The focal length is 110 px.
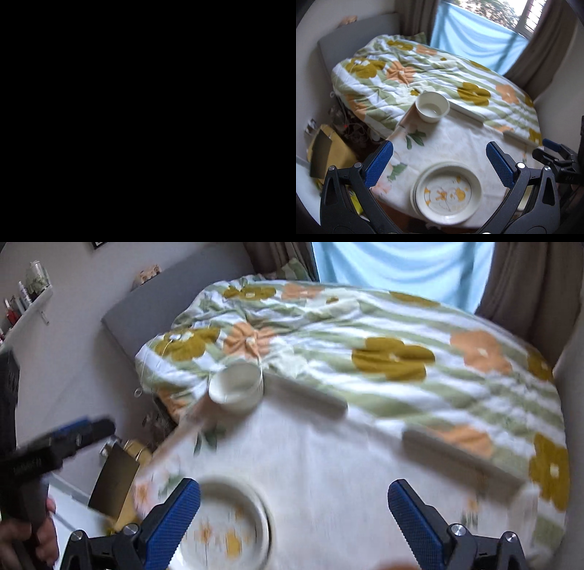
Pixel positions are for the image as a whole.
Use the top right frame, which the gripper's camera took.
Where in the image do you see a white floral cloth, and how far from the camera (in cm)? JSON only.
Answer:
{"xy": [458, 144], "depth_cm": 37.1}

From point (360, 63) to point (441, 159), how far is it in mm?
848

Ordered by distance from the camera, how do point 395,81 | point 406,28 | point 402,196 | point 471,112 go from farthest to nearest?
point 406,28, point 395,81, point 471,112, point 402,196

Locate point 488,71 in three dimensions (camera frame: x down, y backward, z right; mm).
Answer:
(-449, -1127, 558)

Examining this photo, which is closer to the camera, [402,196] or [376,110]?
[402,196]

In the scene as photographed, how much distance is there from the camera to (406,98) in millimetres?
709

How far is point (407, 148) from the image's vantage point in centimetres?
32.5

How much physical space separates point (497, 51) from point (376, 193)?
69.23 inches

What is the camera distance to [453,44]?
4.500 feet

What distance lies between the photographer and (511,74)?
124.1 centimetres

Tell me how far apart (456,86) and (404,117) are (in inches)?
23.28

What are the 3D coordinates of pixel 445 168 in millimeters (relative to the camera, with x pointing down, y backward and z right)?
(162, -281, 16)

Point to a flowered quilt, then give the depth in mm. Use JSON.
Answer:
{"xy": [422, 72], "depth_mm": 880}

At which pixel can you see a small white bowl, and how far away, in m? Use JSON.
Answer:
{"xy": [433, 106], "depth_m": 0.435}

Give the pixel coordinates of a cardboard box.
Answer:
(326, 149)

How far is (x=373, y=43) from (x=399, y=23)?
71.9 cm

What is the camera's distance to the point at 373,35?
804 mm

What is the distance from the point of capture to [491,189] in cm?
28.5

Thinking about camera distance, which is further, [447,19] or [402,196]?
[447,19]

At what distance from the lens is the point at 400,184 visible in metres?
0.252

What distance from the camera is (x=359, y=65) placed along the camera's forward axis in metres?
0.601
